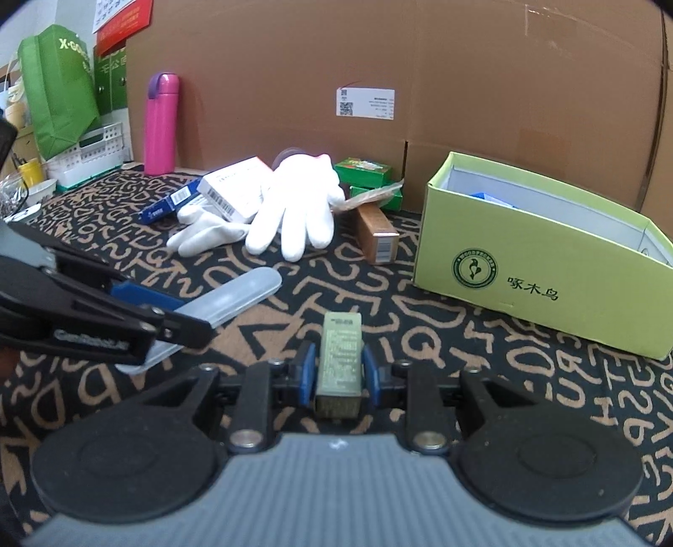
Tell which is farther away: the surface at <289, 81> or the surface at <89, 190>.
The surface at <89, 190>.
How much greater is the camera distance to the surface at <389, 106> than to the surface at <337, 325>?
Approximately 20.2 cm.
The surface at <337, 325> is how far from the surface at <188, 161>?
Approximately 55.2 cm.
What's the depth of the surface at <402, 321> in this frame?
Approximately 21.9 cm.
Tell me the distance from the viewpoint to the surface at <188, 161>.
Approximately 54.6 cm.
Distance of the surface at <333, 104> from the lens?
Approximately 38.1 cm.
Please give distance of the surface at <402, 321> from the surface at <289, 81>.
Approximately 37.1 cm.
